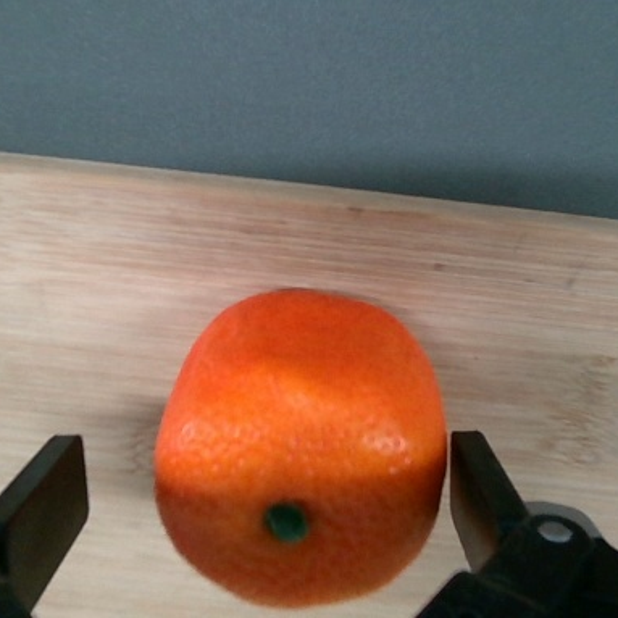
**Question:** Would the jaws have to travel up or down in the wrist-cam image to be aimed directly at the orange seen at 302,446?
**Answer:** up

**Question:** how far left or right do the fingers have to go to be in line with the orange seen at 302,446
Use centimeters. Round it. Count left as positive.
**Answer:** -1

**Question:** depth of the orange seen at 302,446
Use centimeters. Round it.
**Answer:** 12

